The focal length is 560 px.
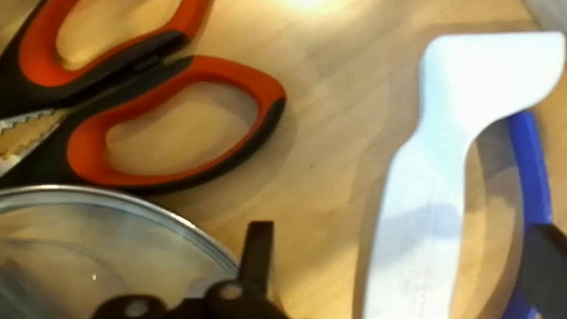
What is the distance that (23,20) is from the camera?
0.750ft

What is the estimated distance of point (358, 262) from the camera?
220 mm

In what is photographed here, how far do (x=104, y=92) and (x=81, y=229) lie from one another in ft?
0.176

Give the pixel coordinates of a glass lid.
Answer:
[55, 248]

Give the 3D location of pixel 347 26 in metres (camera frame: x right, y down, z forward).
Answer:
(0.025, -0.052, 0.222)

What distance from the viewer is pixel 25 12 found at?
0.228 meters

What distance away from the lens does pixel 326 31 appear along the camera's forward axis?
8.76 inches

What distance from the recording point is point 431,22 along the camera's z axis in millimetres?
219

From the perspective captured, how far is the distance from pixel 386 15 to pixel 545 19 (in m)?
0.058

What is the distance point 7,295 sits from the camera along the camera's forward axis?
0.207 meters

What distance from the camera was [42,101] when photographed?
0.704 ft

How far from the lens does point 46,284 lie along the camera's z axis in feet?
0.679

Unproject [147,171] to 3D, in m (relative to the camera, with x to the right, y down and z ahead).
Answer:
(-0.055, 0.005, 0.227)

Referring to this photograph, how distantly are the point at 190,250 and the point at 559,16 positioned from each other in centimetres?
15.7

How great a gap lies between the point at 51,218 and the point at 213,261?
62 millimetres
